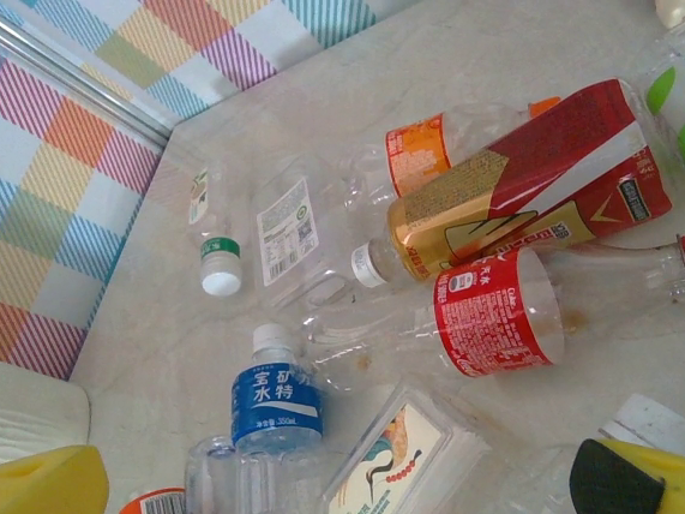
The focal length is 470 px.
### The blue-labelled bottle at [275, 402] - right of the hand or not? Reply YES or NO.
NO.

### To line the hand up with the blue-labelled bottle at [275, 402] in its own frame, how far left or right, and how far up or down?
3.9 cm left, then 13.1 cm down.

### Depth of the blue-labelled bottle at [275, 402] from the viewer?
31.0 cm.

